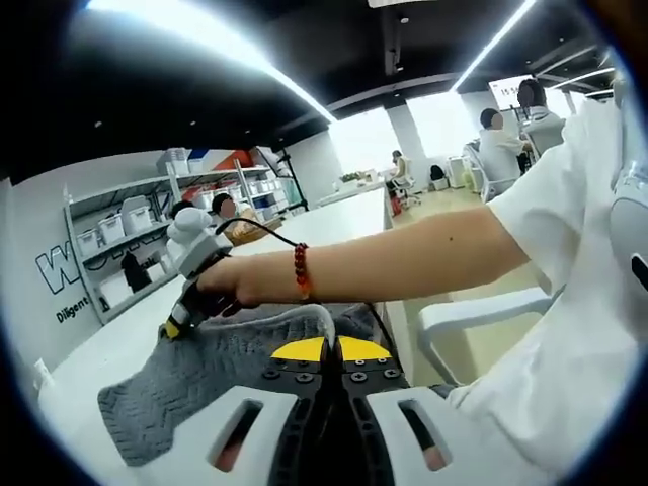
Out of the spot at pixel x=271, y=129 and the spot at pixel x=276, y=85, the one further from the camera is the spot at pixel x=271, y=129.
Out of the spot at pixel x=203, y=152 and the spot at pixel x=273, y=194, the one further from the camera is the spot at pixel x=273, y=194.
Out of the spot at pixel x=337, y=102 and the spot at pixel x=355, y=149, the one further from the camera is the spot at pixel x=355, y=149.
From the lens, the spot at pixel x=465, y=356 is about 2.8 ft away.
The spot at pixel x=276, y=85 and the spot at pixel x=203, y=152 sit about 6.2 ft from each other.
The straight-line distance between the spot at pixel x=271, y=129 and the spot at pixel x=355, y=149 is 7.8 ft.
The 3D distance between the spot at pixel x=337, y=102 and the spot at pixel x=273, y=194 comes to 8.9 ft.
